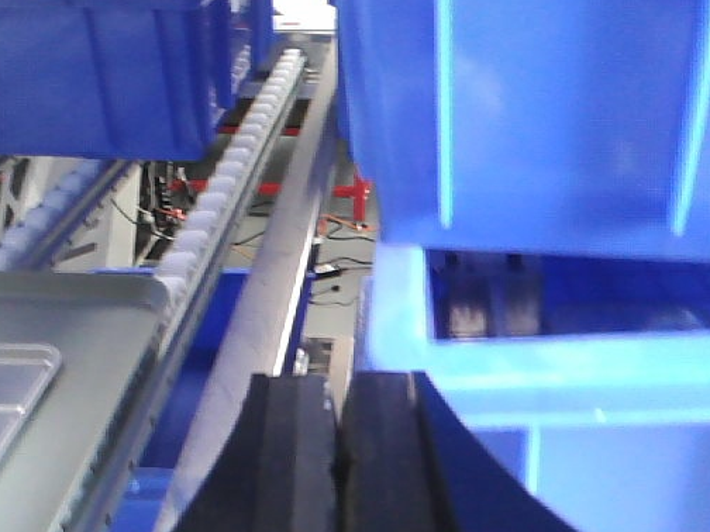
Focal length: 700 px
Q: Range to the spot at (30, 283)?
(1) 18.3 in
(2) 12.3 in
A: (1) 18.3 in
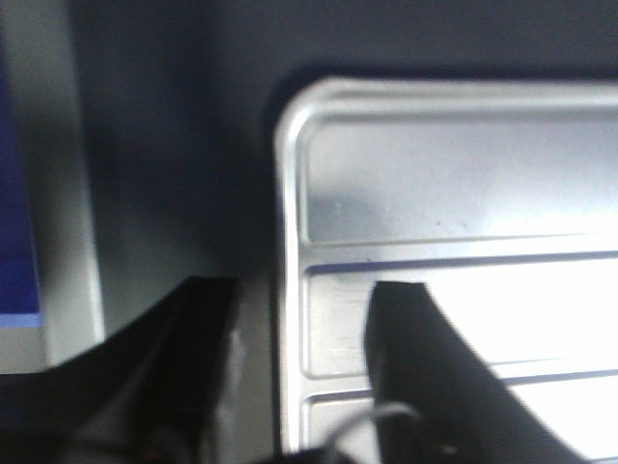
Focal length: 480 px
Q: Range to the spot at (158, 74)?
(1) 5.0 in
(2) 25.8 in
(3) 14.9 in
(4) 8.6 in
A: (1) 5.0 in
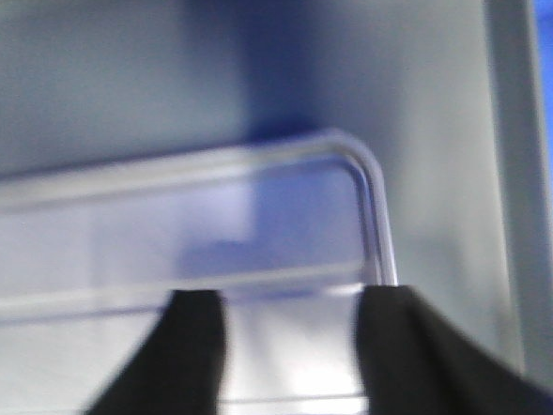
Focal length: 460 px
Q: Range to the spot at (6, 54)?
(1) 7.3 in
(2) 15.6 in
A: (1) 7.3 in
